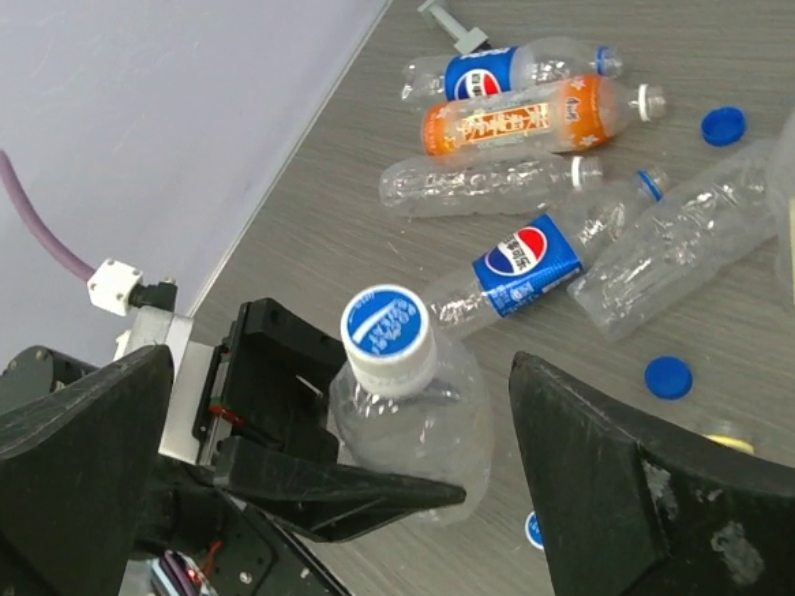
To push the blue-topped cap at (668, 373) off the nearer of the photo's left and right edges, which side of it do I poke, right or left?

left

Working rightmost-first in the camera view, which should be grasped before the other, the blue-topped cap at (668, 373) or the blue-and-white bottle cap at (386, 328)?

the blue-topped cap

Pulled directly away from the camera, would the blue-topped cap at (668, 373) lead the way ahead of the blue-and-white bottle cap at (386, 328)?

yes

